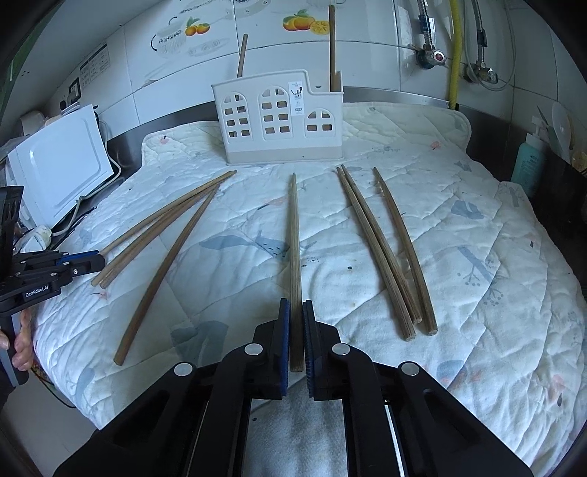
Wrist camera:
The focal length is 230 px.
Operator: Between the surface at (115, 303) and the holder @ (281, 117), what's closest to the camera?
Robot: surface at (115, 303)
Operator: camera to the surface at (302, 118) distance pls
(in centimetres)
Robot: 28.2
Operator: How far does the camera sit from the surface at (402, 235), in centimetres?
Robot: 17.2
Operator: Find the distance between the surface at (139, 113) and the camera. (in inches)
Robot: 17.0
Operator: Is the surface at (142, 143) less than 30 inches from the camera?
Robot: Yep
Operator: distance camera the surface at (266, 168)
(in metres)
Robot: 0.313
